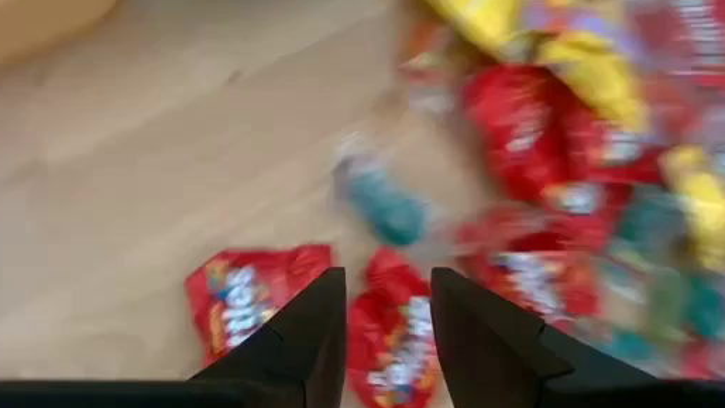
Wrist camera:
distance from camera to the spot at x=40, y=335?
About 18.2 cm
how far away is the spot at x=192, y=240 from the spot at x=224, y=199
About 2.4 cm
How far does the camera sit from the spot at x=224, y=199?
About 21.2 cm
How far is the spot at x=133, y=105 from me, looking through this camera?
About 20.6 cm
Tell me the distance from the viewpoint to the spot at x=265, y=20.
About 23.1 cm
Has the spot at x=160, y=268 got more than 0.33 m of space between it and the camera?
Nope
